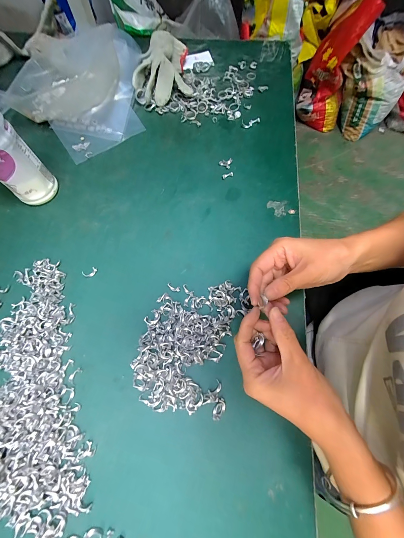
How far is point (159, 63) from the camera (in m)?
0.45
